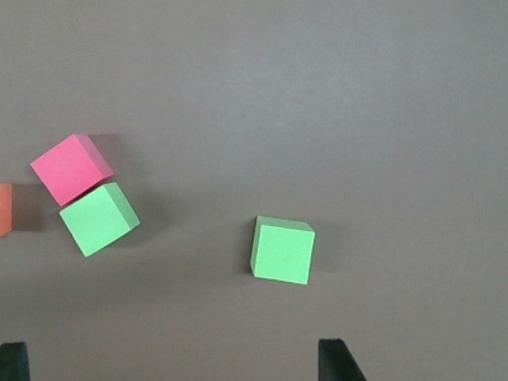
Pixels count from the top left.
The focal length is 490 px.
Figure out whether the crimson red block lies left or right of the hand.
left
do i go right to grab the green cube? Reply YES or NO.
NO
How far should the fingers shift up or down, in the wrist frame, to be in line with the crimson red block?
0.6 inches up
